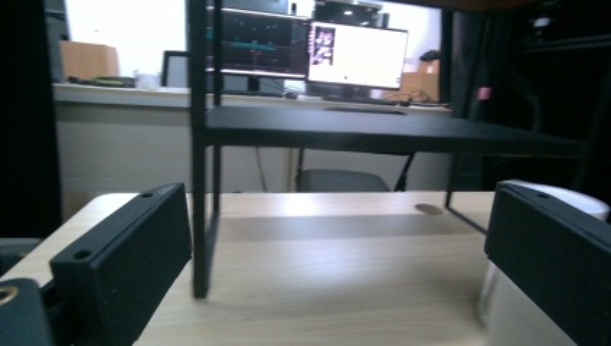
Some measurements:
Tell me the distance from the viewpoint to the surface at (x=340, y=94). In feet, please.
6.5 ft
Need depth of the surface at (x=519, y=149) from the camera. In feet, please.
1.0 ft
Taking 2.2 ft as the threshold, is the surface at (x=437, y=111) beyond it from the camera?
yes
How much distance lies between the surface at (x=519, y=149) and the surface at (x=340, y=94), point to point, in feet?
5.8 ft
